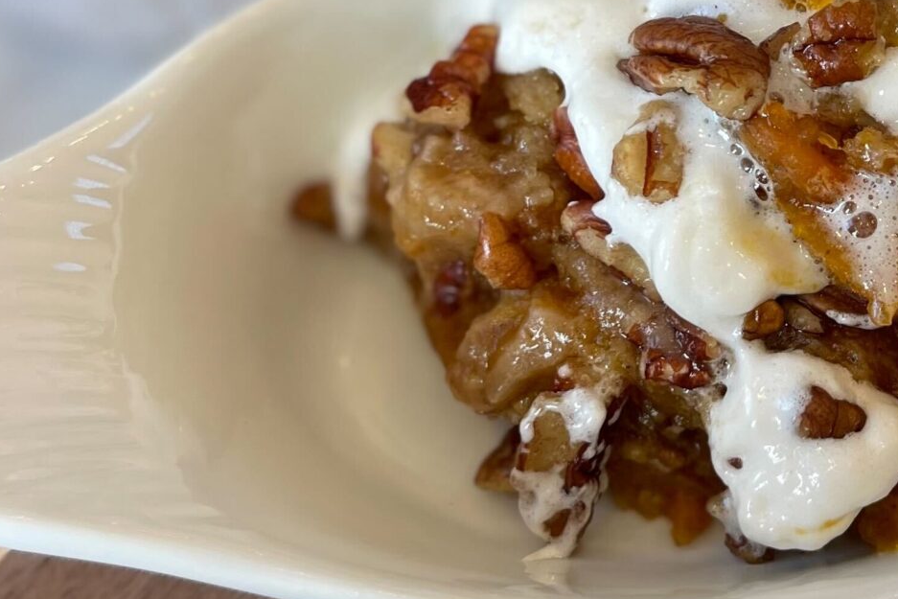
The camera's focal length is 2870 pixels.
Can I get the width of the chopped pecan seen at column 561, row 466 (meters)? Approx. 0.009 m.
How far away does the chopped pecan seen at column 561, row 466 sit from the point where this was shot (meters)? Approx. 0.306 m.
